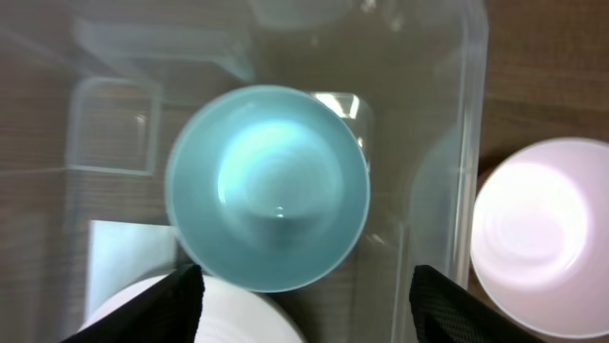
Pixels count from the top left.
How far forward until the jaws are level with the container at x=115, y=65 in inches? Use a full sentence. The fingertips would draw level with the container at x=115, y=65 after a forward move of 7.3 inches.
Along the tool's pointing axis, how far past the tip is the light blue bowl at x=267, y=184 in inches? Use a full sentence. Along the gripper's pointing direction, the light blue bowl at x=267, y=184 lies ahead of the fingertips by 4.8 inches.
For the next grasp on the container at x=115, y=65, shift left or shift right? Use a full sentence. With respect to the fingers, the container at x=115, y=65 is located on the left.
how much do we shift the wrist sideways to center the fingers on the light blue bowl at x=267, y=184
[inches] Use a full sentence. The left/right gap between the gripper fingers and the light blue bowl at x=267, y=184 measures 1.0 inches to the left.
